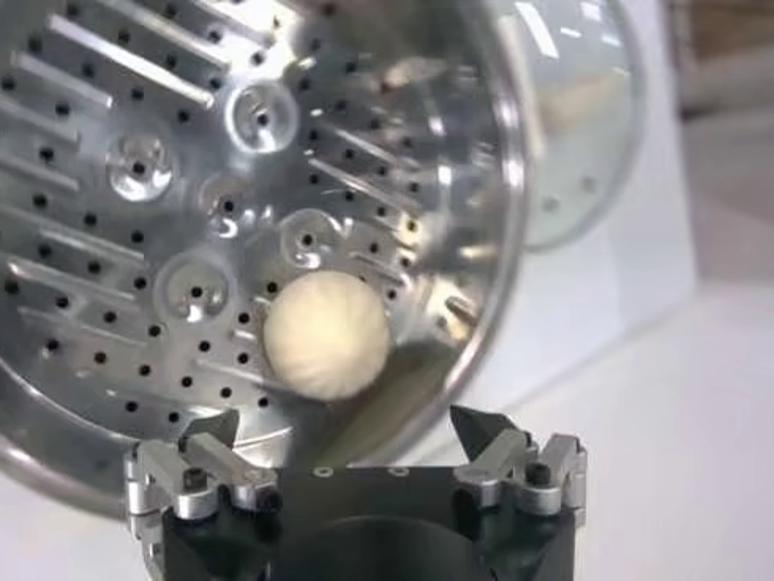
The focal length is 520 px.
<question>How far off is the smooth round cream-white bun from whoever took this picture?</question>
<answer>27.7 cm</answer>
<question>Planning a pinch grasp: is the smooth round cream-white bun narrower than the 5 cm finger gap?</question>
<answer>no</answer>
